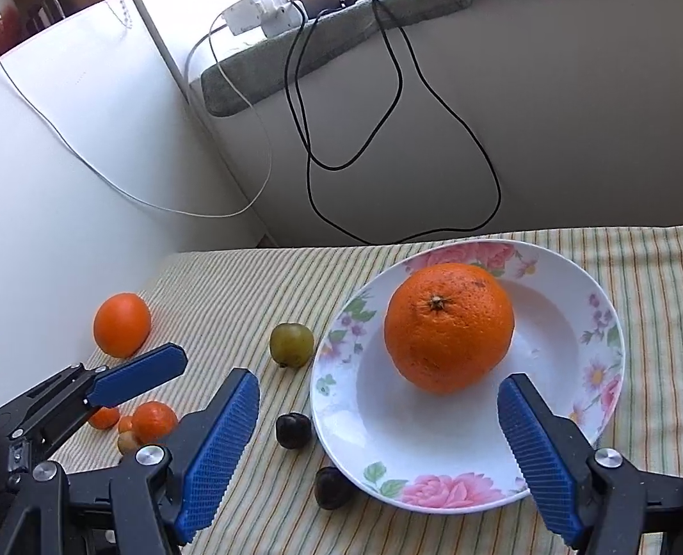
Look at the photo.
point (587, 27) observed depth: 279 millimetres
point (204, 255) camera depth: 484 millimetres
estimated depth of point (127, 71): 463 millimetres
